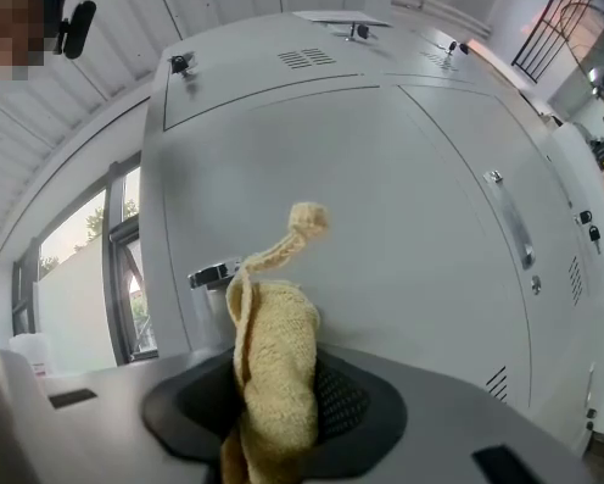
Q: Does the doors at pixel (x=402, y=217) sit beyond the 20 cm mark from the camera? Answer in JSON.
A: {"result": false}
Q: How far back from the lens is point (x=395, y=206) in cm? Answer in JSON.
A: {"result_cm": 13.8}
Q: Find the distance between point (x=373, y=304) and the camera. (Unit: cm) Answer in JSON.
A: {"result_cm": 11.6}
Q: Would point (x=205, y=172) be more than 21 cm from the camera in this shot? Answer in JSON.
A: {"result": false}
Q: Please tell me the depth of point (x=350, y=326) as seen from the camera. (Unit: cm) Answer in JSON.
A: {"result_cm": 11.2}
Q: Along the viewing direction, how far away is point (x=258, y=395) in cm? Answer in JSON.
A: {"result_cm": 5.9}
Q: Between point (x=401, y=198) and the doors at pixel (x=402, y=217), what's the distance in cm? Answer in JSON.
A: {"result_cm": 1.7}
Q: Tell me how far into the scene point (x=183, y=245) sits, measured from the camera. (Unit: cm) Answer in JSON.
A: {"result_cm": 12.4}
